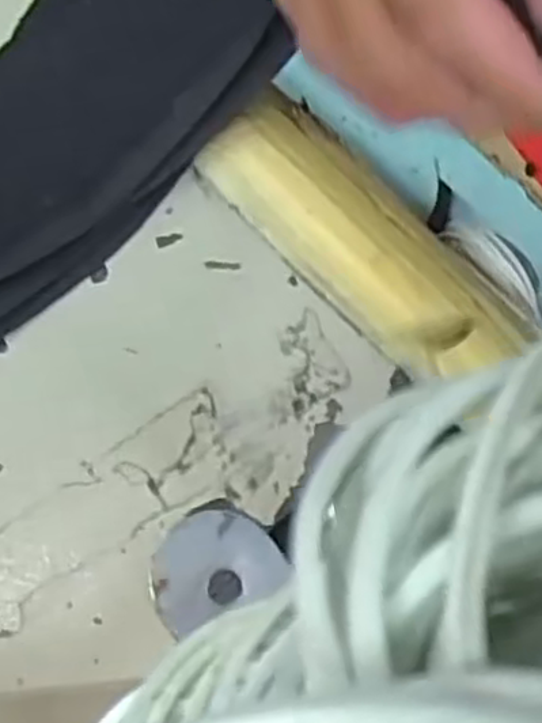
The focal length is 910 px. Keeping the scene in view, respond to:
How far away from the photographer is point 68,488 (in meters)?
0.255

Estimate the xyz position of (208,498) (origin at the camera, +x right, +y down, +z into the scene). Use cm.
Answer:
(-1.7, 3.7, 25.3)

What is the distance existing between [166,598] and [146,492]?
0.029 meters

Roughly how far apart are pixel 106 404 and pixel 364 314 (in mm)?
78

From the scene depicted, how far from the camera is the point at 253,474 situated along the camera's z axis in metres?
0.255

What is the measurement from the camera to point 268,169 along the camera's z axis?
27.4 cm

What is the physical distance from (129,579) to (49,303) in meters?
0.082

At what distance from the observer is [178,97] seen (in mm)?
263

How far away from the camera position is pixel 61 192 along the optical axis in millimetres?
263

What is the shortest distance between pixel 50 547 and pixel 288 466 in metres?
0.069

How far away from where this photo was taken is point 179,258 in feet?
0.880

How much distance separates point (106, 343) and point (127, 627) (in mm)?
78

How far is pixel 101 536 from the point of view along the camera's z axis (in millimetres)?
251

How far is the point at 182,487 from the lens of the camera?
25.4 centimetres

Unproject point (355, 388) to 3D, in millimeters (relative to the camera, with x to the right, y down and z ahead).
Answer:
(24, 7, 259)

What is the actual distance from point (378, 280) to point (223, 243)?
0.154 ft

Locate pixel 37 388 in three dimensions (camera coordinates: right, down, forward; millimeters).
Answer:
(-67, 8, 261)

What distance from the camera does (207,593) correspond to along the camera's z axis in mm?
247
